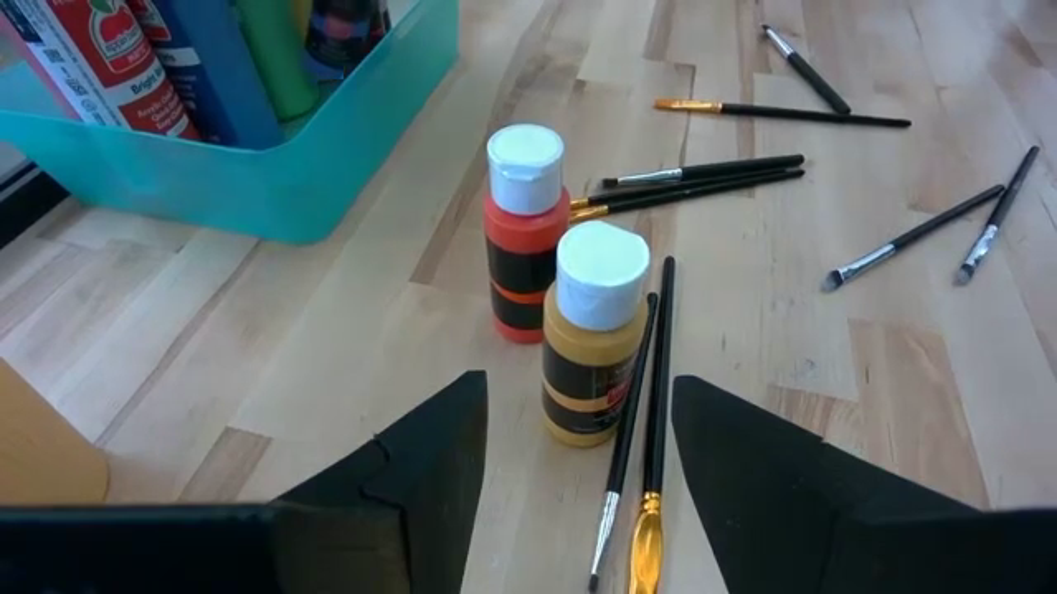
The ochre bottle located at (597, 304) has a width of 1.3in.
Along the camera's viewing axis, the ochre bottle located at (597, 304) is 6.2in out.
